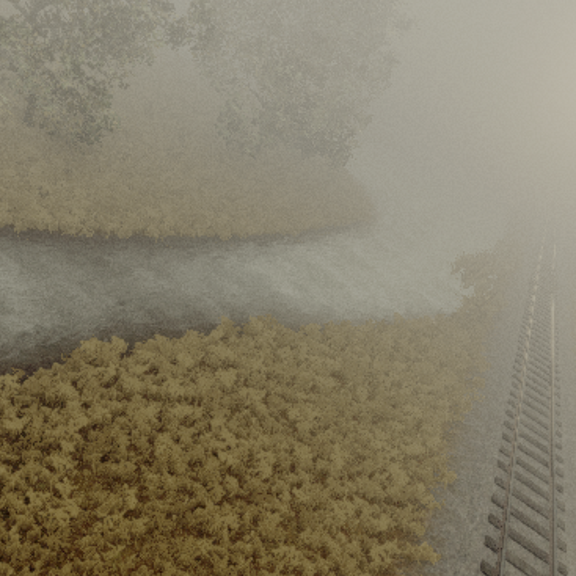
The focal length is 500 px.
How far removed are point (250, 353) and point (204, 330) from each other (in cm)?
183

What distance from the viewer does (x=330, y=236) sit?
3176 centimetres

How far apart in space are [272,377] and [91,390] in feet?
18.9

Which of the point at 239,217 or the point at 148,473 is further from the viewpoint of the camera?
the point at 239,217

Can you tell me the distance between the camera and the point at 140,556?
9806 mm

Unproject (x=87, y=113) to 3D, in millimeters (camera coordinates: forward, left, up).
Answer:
(23279, 8803, 7573)

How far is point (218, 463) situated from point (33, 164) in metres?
16.3

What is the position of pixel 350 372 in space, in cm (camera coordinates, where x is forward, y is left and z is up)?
(1820, -235, -317)

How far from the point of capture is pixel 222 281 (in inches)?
833

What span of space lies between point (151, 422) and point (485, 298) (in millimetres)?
22517

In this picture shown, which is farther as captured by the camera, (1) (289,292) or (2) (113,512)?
(1) (289,292)

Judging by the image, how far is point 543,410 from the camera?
21576 mm

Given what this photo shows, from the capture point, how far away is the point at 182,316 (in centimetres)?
1782

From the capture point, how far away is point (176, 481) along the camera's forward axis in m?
11.5

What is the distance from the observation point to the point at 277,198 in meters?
32.1

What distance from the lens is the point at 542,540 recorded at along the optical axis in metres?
14.1

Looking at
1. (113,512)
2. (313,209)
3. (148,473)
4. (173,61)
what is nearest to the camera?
(113,512)

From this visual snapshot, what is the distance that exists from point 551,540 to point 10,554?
1418 cm

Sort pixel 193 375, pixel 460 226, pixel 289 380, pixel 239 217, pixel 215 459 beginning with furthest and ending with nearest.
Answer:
pixel 460 226
pixel 239 217
pixel 289 380
pixel 193 375
pixel 215 459

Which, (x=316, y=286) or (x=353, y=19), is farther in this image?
(x=353, y=19)

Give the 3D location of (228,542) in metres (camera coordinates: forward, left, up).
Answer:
(10.59, 1.28, -5.57)

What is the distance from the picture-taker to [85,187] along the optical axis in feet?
72.8
